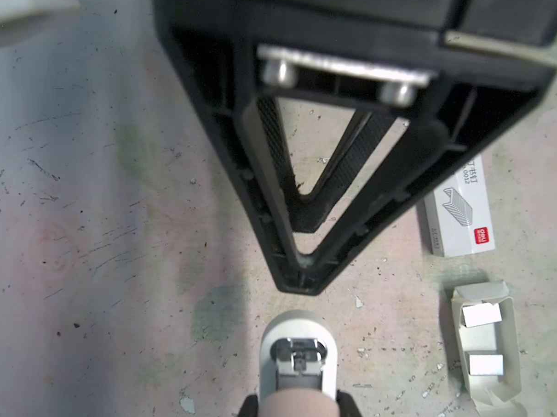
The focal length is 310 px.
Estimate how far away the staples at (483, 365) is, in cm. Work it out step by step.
Physical size ≈ 2.1 cm
Edges: (469, 365), (503, 365)
Apparent size = 503 − 469 = 34 px
Distance from the camera = focal length × physical size / apparent size = 310 × 2.1 / 34 = 19.1 cm
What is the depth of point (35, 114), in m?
0.22
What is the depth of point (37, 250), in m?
0.23
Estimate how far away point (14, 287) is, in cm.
22.8
